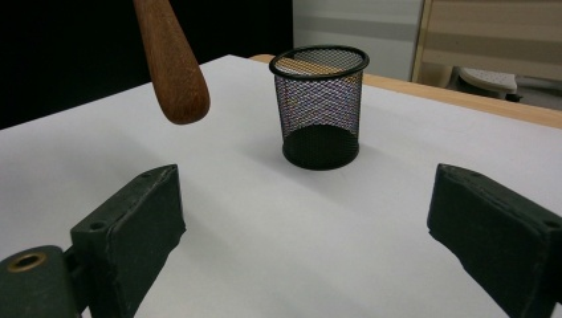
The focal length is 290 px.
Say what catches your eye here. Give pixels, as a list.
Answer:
- mesh cup [321, 107]

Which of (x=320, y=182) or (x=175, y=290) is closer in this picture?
(x=175, y=290)

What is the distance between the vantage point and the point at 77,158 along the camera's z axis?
0.348 meters

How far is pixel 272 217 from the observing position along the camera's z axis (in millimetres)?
240

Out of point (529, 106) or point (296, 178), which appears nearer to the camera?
point (296, 178)

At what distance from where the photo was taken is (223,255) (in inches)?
8.43

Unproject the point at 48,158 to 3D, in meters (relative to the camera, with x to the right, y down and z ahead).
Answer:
(-0.287, 0.000, 0.354)

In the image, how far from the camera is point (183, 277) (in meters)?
0.201

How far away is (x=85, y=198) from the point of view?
283 mm

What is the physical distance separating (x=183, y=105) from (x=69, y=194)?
21.5 cm

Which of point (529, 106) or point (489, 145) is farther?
point (529, 106)

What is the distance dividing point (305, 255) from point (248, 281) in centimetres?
4.4

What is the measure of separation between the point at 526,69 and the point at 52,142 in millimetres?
1513

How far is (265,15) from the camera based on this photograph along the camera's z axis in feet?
5.047

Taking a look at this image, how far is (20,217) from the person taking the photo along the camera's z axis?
0.877 ft

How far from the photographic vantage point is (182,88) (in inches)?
6.22

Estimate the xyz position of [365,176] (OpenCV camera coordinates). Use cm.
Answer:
(8.0, 1.7, 27.2)

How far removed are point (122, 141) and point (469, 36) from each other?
4.549 feet
